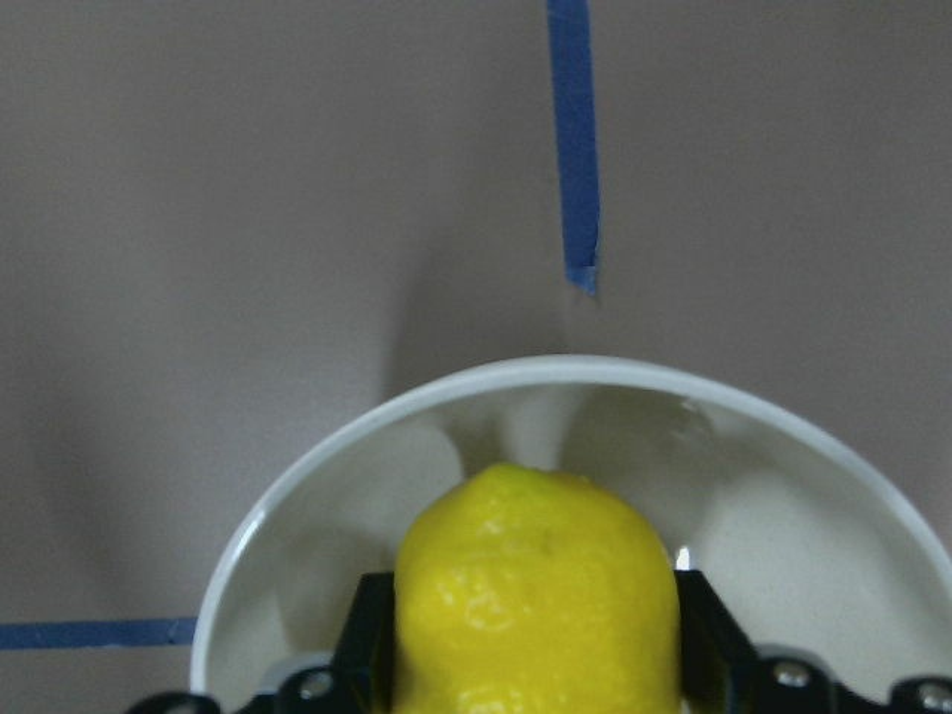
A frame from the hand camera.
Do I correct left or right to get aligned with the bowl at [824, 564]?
Right.
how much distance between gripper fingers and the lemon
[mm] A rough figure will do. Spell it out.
Thirty-eight millimetres.
